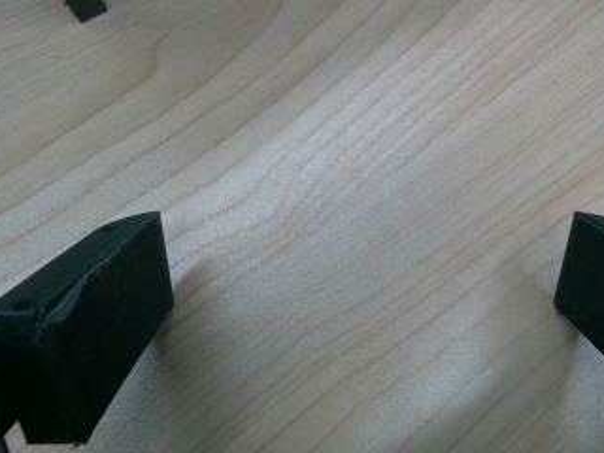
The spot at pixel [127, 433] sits 4.4 in from the camera.
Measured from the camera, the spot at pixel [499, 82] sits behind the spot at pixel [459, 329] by 1.2 in.
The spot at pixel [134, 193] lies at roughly 5.4 in from the camera.
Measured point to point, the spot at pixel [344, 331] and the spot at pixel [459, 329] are 1.3 in apart.
